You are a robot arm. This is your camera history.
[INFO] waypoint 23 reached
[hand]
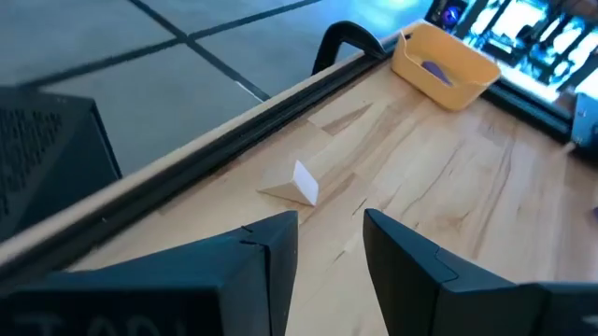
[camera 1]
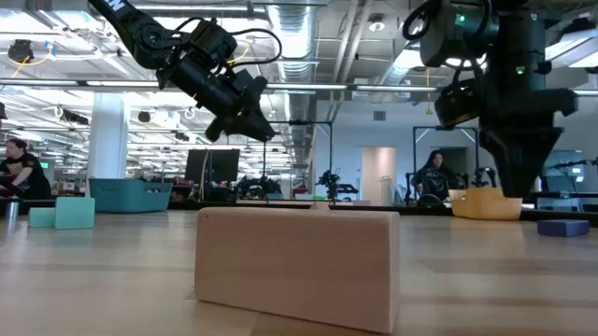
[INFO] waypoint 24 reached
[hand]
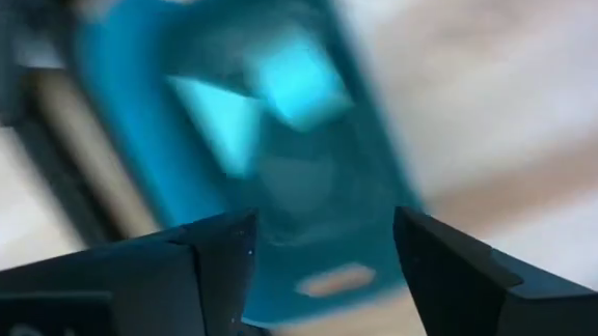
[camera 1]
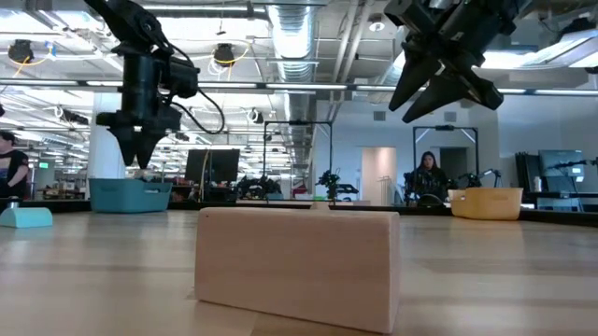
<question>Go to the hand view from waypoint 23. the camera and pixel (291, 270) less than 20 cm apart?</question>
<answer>yes</answer>
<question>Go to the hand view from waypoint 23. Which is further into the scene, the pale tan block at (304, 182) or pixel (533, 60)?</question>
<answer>Pixel (533, 60) is further.</answer>
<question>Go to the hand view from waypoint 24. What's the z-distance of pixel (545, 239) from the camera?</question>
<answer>Approximately 18.6 cm.</answer>
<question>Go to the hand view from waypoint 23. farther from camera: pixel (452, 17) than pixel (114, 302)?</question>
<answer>yes</answer>
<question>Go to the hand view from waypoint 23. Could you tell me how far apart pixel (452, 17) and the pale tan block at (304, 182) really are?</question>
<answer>Around 237.7 cm.</answer>
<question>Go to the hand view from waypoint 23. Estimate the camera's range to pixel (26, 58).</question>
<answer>Looks like 148.3 cm.</answer>
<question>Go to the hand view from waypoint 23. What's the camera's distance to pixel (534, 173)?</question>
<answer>Pixel (534, 173) sits about 41.5 cm away.</answer>
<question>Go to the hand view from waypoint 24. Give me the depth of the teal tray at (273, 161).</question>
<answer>Somewhere near 19.6 cm.</answer>
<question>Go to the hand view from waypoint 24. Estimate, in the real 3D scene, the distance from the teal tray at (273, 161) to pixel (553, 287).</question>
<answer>Roughly 15.2 cm.</answer>
